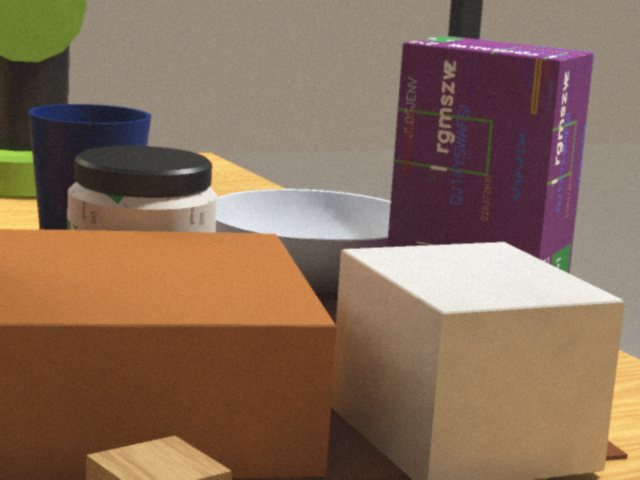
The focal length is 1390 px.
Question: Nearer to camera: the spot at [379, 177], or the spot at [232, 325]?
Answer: spot at [232, 325]

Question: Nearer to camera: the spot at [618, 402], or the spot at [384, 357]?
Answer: spot at [384, 357]

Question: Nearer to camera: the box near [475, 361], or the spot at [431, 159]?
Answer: box near [475, 361]

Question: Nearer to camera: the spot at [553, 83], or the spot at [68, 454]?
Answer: spot at [68, 454]

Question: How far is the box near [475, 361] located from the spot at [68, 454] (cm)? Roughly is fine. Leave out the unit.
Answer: 18

